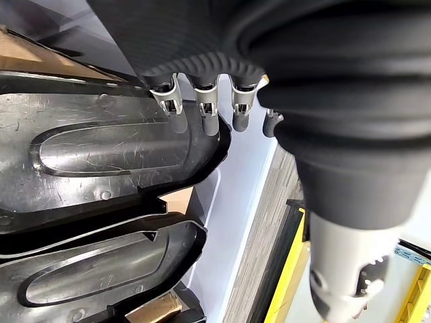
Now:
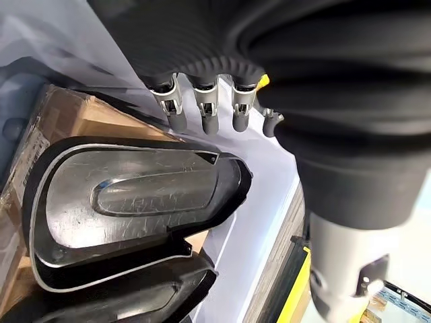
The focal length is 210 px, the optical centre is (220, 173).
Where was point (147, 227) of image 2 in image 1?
[113, 187]
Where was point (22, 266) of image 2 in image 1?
out of view
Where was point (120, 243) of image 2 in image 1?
[81, 206]
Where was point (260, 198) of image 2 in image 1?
[242, 152]
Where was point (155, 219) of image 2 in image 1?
[122, 179]
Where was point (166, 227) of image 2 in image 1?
[136, 187]
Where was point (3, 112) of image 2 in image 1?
out of view
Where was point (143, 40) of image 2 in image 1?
on the gripper
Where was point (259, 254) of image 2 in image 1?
[246, 210]
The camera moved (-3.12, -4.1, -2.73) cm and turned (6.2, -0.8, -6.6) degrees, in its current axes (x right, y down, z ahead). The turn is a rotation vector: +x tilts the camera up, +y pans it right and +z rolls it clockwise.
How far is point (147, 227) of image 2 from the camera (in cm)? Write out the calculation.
In image 1: (113, 187)
Lens distortion: small
Corrected for the turn = (113, 187) rotated by (-6.2, 0.8, 6.6) degrees = (113, 197)
Disparity in x = 113 - 147 = -34 px
Pixels from centre = 113 - 220 = -107 px
Depth = (focal length * move right - pixels from centre * move ahead) / disparity = (210 * (-3.12) - (-107) * (-2.73)) / (-34) = (-655.2 - 292.11) / (-34) = -947.31 / (-34) = 27.9 cm
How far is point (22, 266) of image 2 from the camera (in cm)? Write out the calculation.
In image 1: out of view, so can't triangulate
Depth by eye ~ 20.3 cm
